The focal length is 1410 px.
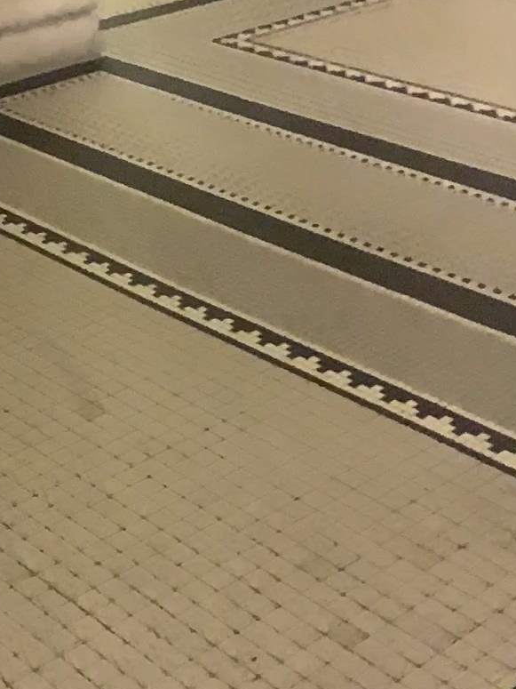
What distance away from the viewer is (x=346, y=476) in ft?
7.88

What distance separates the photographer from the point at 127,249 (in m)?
3.25

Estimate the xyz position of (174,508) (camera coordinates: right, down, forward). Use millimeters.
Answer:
(-137, 271, 2307)

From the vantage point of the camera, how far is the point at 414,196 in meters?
3.52

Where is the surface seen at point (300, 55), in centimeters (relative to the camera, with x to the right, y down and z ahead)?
(13, -92, 456)

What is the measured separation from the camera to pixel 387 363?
276 cm

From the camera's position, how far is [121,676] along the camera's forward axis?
1935mm

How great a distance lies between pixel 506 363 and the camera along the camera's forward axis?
277cm

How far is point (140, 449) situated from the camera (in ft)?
8.10

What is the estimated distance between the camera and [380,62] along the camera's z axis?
14.7 feet

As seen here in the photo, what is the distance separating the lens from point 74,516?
228cm

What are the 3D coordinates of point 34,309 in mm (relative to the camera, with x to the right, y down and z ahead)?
(-473, -74, 2958)
